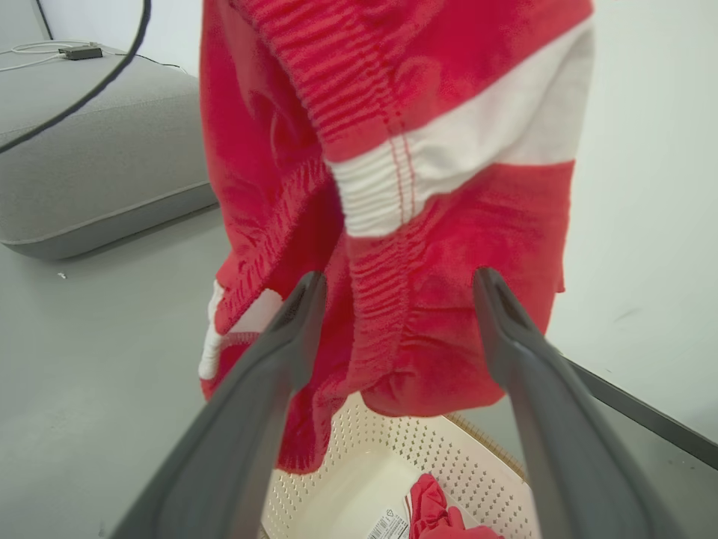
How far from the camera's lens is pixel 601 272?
51.9cm

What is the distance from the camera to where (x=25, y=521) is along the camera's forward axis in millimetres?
487

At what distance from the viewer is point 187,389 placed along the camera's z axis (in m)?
0.656

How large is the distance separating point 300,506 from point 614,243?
1.790 ft

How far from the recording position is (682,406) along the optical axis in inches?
20.28

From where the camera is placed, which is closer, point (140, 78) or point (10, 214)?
point (10, 214)

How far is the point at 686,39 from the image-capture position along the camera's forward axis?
1.129 feet

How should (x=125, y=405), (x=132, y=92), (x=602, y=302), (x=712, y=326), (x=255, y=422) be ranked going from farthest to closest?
(x=132, y=92) > (x=125, y=405) > (x=602, y=302) > (x=712, y=326) > (x=255, y=422)

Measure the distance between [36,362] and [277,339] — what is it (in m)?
0.840

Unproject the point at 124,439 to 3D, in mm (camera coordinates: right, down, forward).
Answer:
(-362, 263, 583)

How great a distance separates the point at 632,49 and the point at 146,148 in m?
0.925

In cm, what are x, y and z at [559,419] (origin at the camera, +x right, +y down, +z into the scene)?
(3.5, 2.6, 6.3)

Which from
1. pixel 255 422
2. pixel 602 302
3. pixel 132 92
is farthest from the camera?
pixel 132 92

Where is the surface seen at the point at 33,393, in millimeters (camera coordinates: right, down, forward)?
(-552, 210, 637)

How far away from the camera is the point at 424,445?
500mm

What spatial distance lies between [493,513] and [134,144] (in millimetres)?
970

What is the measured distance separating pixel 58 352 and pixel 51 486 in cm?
26.7

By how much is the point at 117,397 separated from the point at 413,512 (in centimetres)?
51.4

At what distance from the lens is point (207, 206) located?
1.126 meters

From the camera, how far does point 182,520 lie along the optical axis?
0.174 ft

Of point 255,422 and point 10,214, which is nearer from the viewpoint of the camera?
point 255,422

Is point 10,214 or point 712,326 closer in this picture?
point 712,326

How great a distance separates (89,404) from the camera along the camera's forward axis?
627 millimetres
